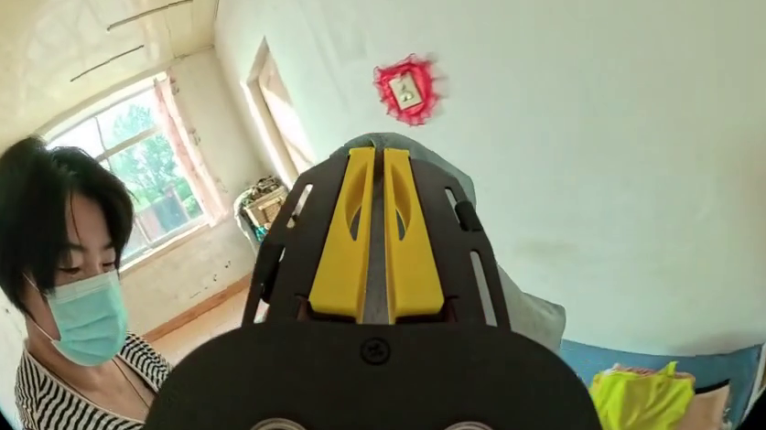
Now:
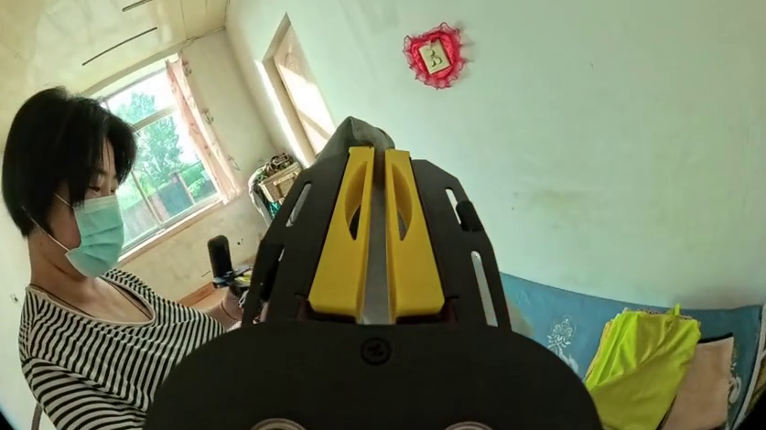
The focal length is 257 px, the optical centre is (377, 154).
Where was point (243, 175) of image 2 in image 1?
[230, 197]
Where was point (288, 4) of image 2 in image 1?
[266, 27]
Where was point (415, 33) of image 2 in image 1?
[385, 64]
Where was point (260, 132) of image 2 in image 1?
[247, 154]
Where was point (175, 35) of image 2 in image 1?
[163, 52]
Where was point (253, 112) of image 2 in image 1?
[241, 133]
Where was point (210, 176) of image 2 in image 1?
[198, 198]
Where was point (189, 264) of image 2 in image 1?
[177, 285]
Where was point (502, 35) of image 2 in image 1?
[479, 67]
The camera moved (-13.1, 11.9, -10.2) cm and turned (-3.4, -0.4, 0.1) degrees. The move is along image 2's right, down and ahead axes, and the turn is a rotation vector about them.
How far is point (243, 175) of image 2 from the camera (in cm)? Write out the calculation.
In image 1: (230, 197)
Lens distortion: too large to triangulate
Depth ~ 363.6 cm
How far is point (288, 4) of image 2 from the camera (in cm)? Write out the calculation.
In image 1: (266, 27)
Lens distortion: too large to triangulate
Depth ~ 169.7 cm
